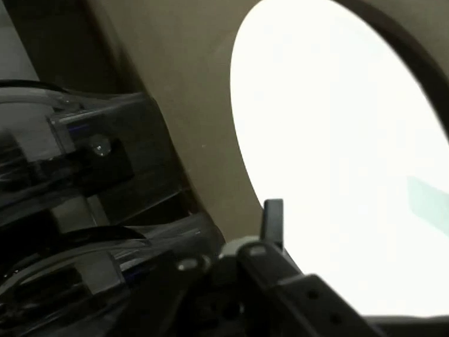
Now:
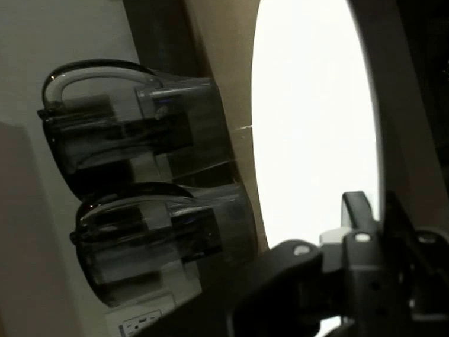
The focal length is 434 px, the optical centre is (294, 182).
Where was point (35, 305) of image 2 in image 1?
out of view
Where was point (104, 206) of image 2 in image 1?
[24, 272]
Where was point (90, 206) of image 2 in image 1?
[4, 276]
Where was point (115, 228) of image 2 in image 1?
[44, 301]
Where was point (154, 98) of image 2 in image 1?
[69, 123]
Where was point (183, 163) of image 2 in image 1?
[123, 204]
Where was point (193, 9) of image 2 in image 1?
[106, 17]
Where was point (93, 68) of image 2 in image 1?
out of view
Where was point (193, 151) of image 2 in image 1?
[134, 185]
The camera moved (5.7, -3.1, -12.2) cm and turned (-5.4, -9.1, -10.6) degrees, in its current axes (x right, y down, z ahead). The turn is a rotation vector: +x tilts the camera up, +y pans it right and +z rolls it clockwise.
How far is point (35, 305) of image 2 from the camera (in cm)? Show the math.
Match in image 1: out of view, so can't triangulate
Depth ≈ 76.5 cm
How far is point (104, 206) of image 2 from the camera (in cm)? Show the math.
Match in image 1: (24, 272)
Lens distortion: small
With the camera's turn undone = (24, 272) rotated by (5.4, 9.1, 10.6) degrees = (106, 184)
Disparity in y = 184 - 206 = -22 px
Pixels from centre = 184 - 182 = 2 px
Depth = (focal length * move down - pixels from centre * move ahead) / disparity = (434 * (-3.1) - 2 * (-12.2)) / (-22) = (-1345.4 - (-24.4)) / (-22) = -1321 / (-22) = 60.0 cm
